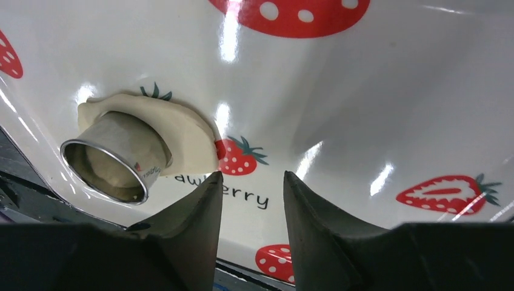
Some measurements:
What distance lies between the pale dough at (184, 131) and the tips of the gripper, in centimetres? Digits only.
5

